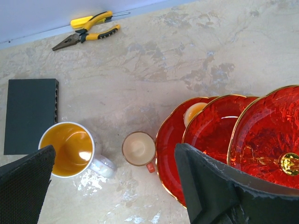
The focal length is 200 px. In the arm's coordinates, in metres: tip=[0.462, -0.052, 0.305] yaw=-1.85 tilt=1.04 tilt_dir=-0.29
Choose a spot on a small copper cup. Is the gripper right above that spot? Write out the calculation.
Small copper cup: pixel (139, 148)
Spot straight below the gripper: (122, 152)
Offset right in the picture: about 0.033 m
Offset up in the picture: about 0.007 m
Picture right, in the arm's axes = (cos(yaw), sin(yaw)) = (cos(-1.85), sin(-1.85)) = (-0.276, -0.961)
Picture up, in the arm's axes = (-sin(yaw), cos(yaw)) = (0.961, -0.276)
Move = offset right * picture right + offset up * picture up = 0.033 * (-0.276, -0.961) + 0.007 * (0.961, -0.276) = (-0.002, -0.034) m
Goal = tip + move = (0.462, -0.052) + (-0.002, -0.034) = (0.460, -0.086) m
Length of the move = sqrt((-0.002)^2 + (-0.034)^2) = 0.034 m
Lined up (within 0.02 m)? 0.034 >= 0.02, so no
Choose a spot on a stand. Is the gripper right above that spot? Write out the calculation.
Stand: pixel (283, 126)
Spot straight below the gripper: (122, 152)
Offset right in the picture: about 0.171 m
Offset up in the picture: about 0.024 m
Picture right, in the arm's axes = (cos(yaw), sin(yaw)) = (cos(-1.85), sin(-1.85)) = (-0.276, -0.961)
Picture up, in the arm's axes = (-sin(yaw), cos(yaw)) = (0.961, -0.276)
Move = offset right * picture right + offset up * picture up = 0.171 * (-0.276, -0.961) + 0.024 * (0.961, -0.276) = (-0.024, -0.171) m
Goal = tip + move = (0.462, -0.052) + (-0.024, -0.171) = (0.438, -0.223) m
Length of the move = sqrt((-0.024)^2 + (-0.171)^2) = 0.173 m
Lined up (within 0.02 m)? 0.173 >= 0.02, so no
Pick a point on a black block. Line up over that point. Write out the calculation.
Black block: pixel (32, 114)
Spot straight below the gripper: (122, 152)
Offset right in the picture: about -0.188 m
Offset up in the picture: about 0.077 m
Picture right, in the arm's axes = (cos(yaw), sin(yaw)) = (cos(-1.85), sin(-1.85)) = (-0.276, -0.961)
Picture up, in the arm's axes = (-sin(yaw), cos(yaw)) = (0.961, -0.276)
Move = offset right * picture right + offset up * picture up = -0.188 * (-0.276, -0.961) + 0.077 * (0.961, -0.276) = (0.126, 0.159) m
Goal = tip + move = (0.462, -0.052) + (0.126, 0.159) = (0.588, 0.107) m
Length of the move = sqrt(0.126^2 + 0.159^2) = 0.203 m
Lined up to begin with (within 0.02 m)? 0.203 >= 0.02, so no
